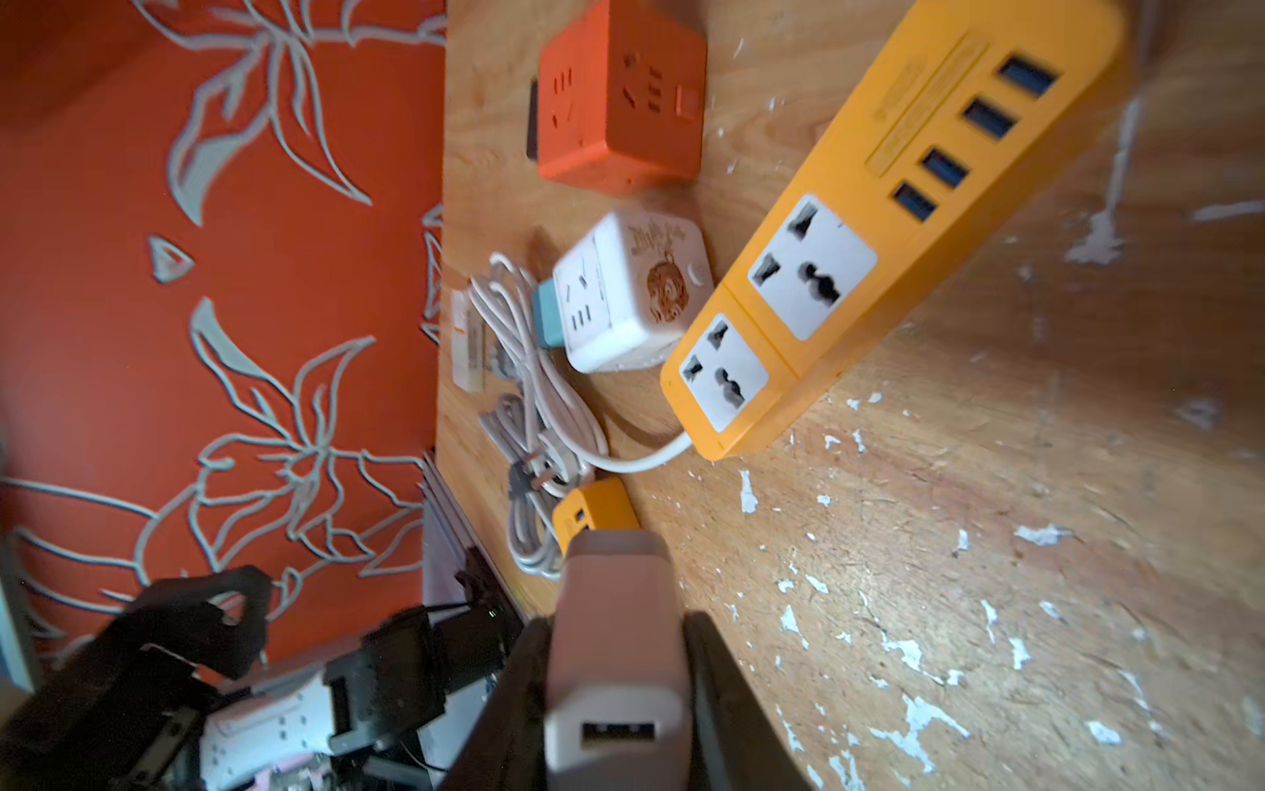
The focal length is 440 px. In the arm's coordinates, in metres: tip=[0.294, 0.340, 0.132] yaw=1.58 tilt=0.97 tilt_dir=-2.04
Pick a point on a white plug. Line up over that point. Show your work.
White plug: pixel (634, 287)
Going straight down, the gripper lands at: (870, 519)
Offset right in the image ~ -0.073 m
Offset up in the image ~ 0.084 m
Image right, in the arm's axes = (cos(yaw), sin(yaw)) = (cos(1.58), sin(1.58)) = (-0.009, 1.000)
Image up, in the arm's axes = (-sin(yaw), cos(yaw)) = (-1.000, -0.009)
Move = offset right * image right + offset up * image up = -0.073 * (-0.009, 1.000) + 0.084 * (-1.000, -0.009) = (-0.083, -0.074) m
Target = tip + move = (0.294, 0.340) + (-0.083, -0.074) = (0.211, 0.266) m
Distance to move = sqrt((-0.083)**2 + (-0.074)**2) = 0.111 m
Lined up before the move (within 0.02 m)? 0.111 >= 0.02, so no
